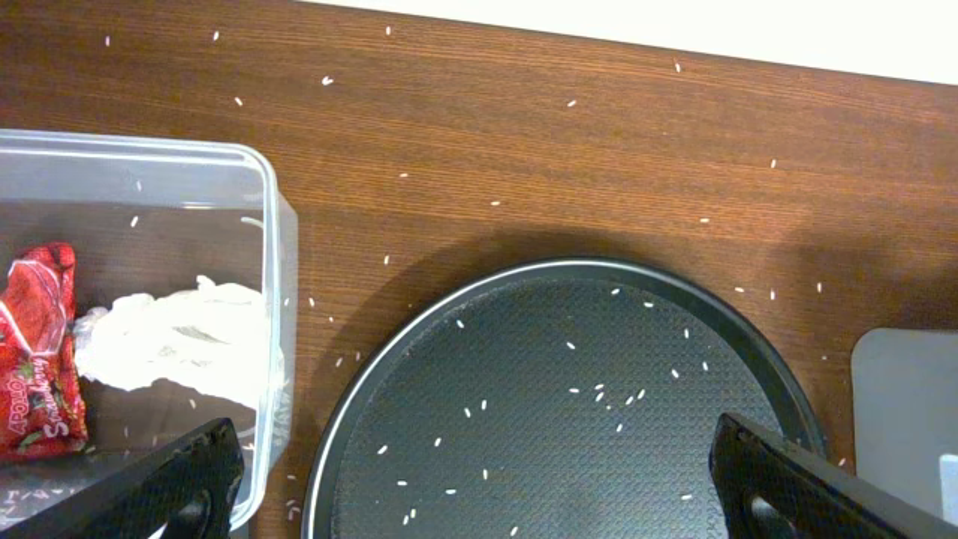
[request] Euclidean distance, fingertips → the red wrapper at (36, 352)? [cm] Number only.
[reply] 33.8
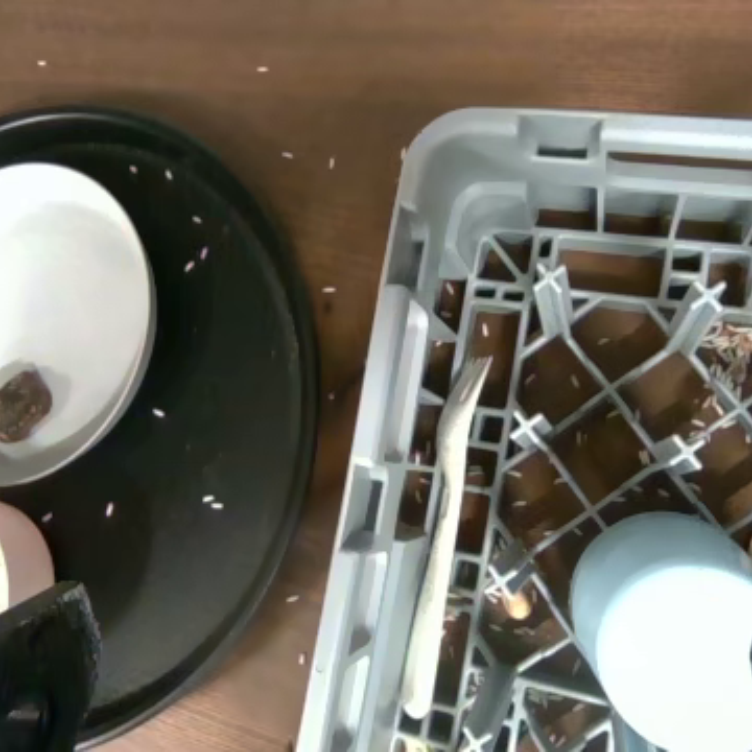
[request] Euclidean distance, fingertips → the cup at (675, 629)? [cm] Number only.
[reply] 13.7
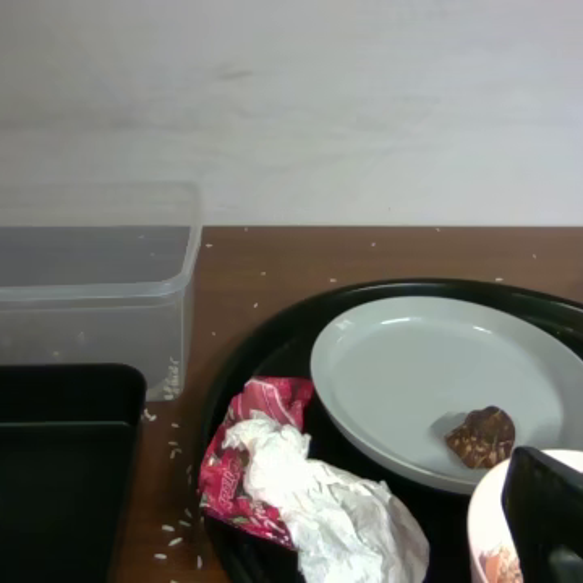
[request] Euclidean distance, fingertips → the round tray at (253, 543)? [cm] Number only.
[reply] 18.5
